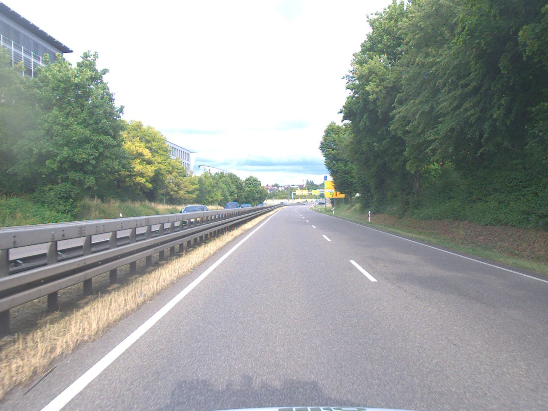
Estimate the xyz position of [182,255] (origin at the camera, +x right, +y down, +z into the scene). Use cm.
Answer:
(-260, 135, 1583)

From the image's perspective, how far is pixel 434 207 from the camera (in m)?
38.1

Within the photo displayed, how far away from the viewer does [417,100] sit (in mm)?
32043

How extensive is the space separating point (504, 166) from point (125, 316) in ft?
76.5

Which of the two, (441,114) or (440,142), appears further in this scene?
(441,114)

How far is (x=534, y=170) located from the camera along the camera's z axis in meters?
24.1

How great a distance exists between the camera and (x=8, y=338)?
6229mm

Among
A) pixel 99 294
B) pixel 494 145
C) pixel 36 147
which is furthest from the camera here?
pixel 36 147

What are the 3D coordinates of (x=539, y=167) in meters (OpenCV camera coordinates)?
(11.45, -1.56, 23.42)

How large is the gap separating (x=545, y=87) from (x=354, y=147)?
34.1m

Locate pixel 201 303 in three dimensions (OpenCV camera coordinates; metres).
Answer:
(-1.10, 1.43, 8.51)

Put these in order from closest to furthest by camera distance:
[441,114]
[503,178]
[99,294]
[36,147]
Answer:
[99,294]
[503,178]
[441,114]
[36,147]

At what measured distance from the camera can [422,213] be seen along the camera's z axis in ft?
132

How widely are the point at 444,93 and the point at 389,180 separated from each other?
80.4 ft

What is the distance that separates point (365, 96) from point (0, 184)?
33.3m

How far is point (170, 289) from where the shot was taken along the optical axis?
32.7 feet

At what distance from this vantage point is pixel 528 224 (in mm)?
22704

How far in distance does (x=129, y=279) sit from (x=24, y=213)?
1103 inches

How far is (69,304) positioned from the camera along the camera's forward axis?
27.1 feet

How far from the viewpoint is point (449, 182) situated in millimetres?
37381

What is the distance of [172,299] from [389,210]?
47.5 m

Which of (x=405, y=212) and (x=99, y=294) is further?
(x=405, y=212)

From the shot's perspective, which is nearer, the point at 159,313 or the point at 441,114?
the point at 159,313
